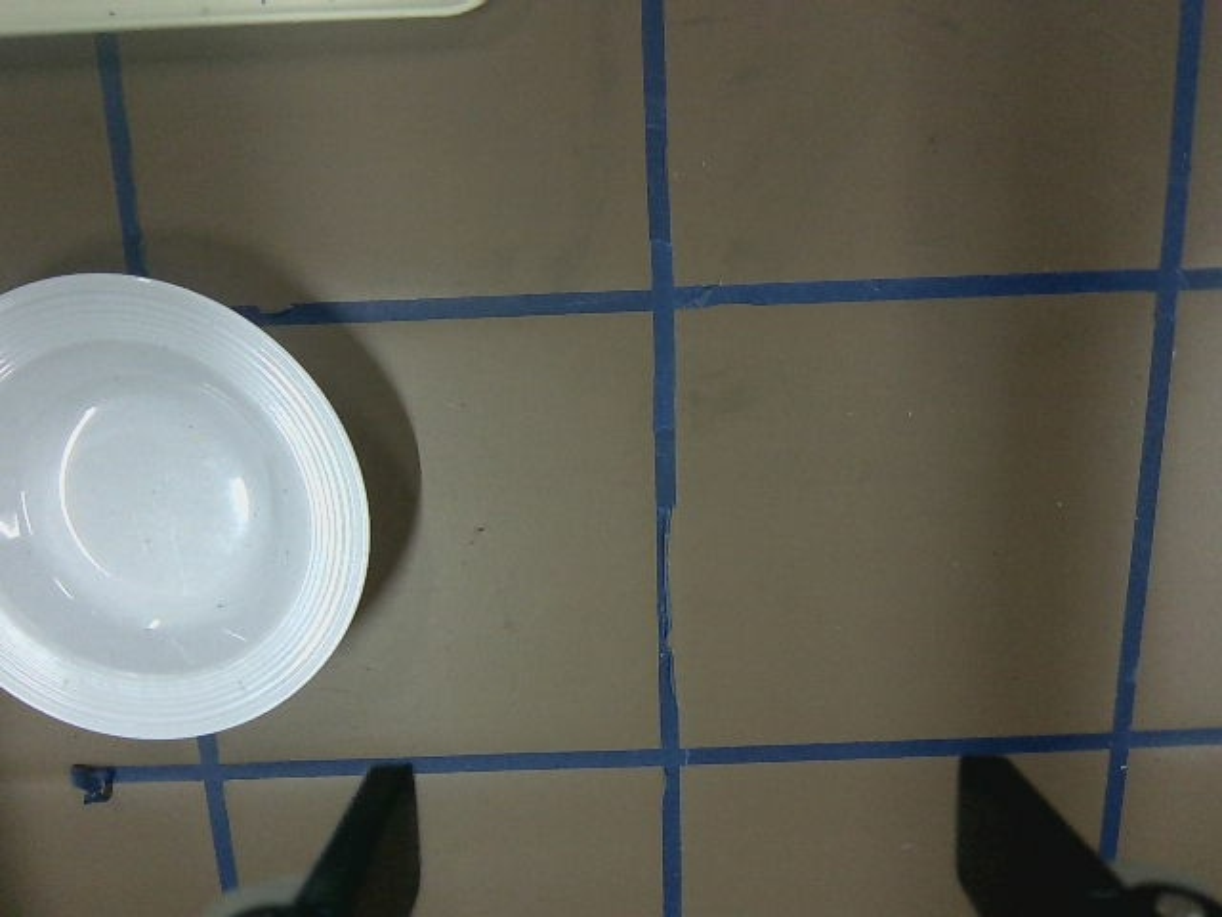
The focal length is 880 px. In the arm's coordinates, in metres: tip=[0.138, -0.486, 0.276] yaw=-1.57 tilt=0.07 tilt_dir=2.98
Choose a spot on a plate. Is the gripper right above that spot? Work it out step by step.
Plate: at (161, 507)
Spot straight below the gripper: (648, 483)
Offset right in the image ≈ -0.239 m
Offset up in the image ≈ -0.008 m
Image right, in the arm's axes = (cos(yaw), sin(yaw)) = (cos(-1.57), sin(-1.57)) = (0.001, -1.000)
Image up, in the arm's axes = (-sin(yaw), cos(yaw)) = (1.000, 0.001)
Move = offset right × image right + offset up × image up = -0.239 × (0.001, -1.000) + (-0.008) × (1.000, 0.001) = (-0.008, 0.239) m
Target = tip + move = (0.138, -0.486) + (-0.008, 0.239) = (0.130, -0.247) m
Length of the move = √((-0.008)² + 0.239²) = 0.239 m
Lined up (within 0.02 m)? 0.239 ≥ 0.02, so no
